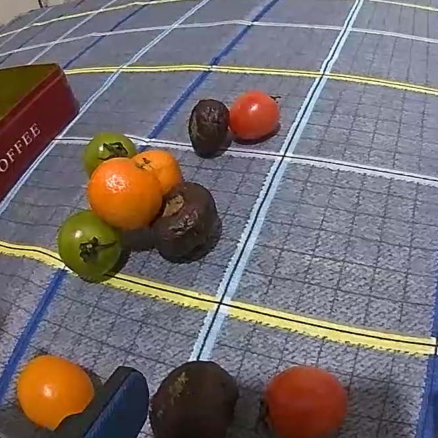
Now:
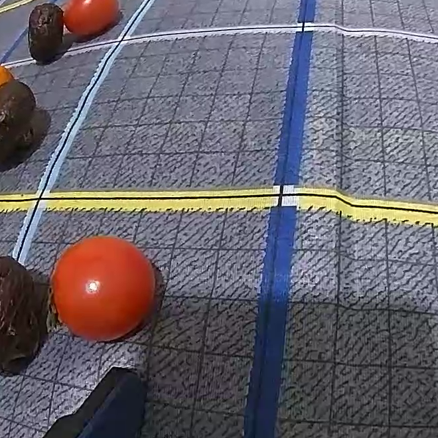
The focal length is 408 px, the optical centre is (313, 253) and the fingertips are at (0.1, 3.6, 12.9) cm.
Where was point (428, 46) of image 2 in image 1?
out of view
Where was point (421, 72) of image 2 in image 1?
out of view
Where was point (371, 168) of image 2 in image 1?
out of view
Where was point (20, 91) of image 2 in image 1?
[205, 199]
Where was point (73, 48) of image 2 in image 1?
[233, 148]
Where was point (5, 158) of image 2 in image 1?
[179, 253]
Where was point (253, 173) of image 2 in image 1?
[414, 323]
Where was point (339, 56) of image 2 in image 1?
out of view
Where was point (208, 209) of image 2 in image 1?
[379, 348]
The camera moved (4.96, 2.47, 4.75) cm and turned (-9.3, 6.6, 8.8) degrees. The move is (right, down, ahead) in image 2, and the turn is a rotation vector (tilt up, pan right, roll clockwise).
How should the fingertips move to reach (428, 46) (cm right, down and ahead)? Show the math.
Same point in image 1: out of view, so can't triangulate
Depth by eye ≈ 18.1 cm
Right of the camera ≈ 5.8 cm
Down from the camera ≈ -10.4 cm
From the fingertips = (right, down, depth) - fingertips = (5.8, -10.4, 18.1) - (0.1, 3.6, 12.9) = (5.7, -14.0, 5.2) cm
Is that point where the fingertips would close? no
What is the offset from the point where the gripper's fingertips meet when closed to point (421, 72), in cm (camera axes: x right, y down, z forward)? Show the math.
Same point in image 1: out of view, so can't triangulate
Depth by eye ≈ 17.1 cm
Right of the camera ≈ 5.0 cm
Down from the camera ≈ -8.4 cm
From the fingertips = (right, down, depth) - fingertips = (5.0, -8.4, 17.1) - (0.1, 3.6, 12.9) = (4.9, -12.0, 4.2) cm
Is that point where the fingertips would close? no
